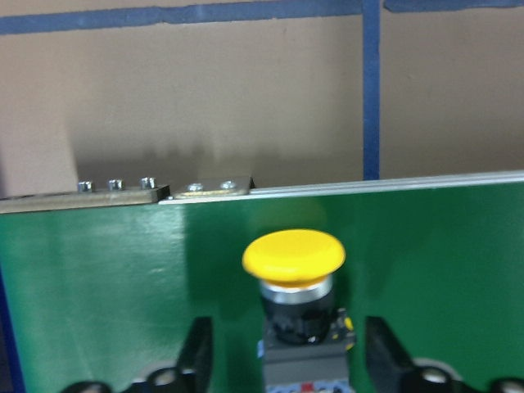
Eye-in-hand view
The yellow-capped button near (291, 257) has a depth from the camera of 5.8 inches.
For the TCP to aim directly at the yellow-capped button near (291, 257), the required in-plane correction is 0.1 inches left and 1.4 inches up.
